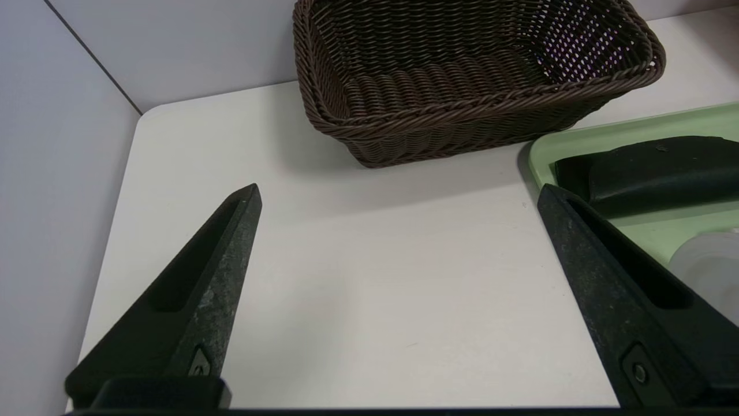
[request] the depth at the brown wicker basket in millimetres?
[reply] 439
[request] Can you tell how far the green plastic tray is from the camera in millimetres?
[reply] 319
